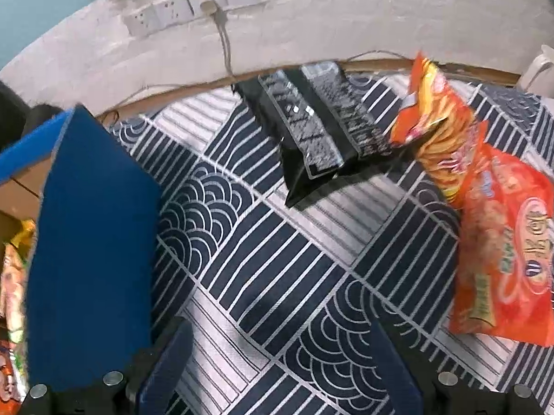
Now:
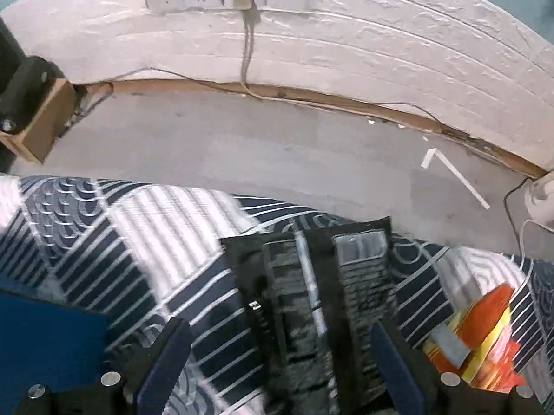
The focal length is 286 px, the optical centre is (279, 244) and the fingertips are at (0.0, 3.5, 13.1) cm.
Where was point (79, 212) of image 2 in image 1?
[129, 134]
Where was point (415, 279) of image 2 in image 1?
[372, 92]
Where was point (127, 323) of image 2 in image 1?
[178, 181]
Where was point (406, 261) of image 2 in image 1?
[362, 84]
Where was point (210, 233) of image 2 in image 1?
[226, 103]
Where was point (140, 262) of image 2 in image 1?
[181, 141]
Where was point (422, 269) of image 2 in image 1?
[375, 86]
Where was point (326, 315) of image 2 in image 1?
[307, 99]
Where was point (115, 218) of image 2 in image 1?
[159, 124]
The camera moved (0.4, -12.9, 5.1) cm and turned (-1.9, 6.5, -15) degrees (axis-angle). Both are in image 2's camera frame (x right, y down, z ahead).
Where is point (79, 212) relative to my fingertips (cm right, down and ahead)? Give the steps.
Match in image 1: (129, 134)
Lens distortion: too large to triangulate
Estimated depth ≈ 16.2 cm
Right of the camera ≈ -13.9 cm
Down from the camera ≈ -2.2 cm
From the fingertips = (right, down, depth) - fingertips = (-13.9, -2.2, 16.2) - (0.0, 3.5, 13.1) = (-13.9, -5.7, 3.1) cm
Between the fingers? no
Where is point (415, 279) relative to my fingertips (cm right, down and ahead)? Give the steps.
Match in image 1: (372, 92)
Lens distortion: too large to triangulate
Estimated depth ≈ 15.3 cm
Right of the camera ≈ 8.0 cm
Down from the camera ≈ 2.0 cm
From the fingertips = (right, down, depth) - fingertips = (8.0, 2.0, 15.3) - (0.0, 3.5, 13.1) = (8.0, -1.5, 2.2) cm
Between the fingers? no
